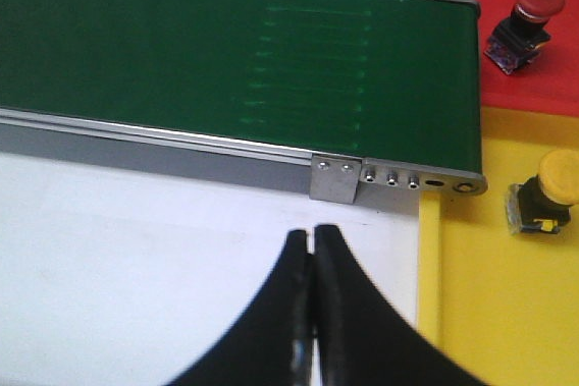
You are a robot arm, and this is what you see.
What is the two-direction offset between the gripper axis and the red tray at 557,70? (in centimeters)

It's 21.9 centimeters right and 3.6 centimeters down in the gripper's frame.

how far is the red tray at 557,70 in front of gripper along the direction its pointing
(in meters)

Something like 0.335 meters.

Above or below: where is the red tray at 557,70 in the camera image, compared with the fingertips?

In the camera image, the red tray at 557,70 is above the fingertips.

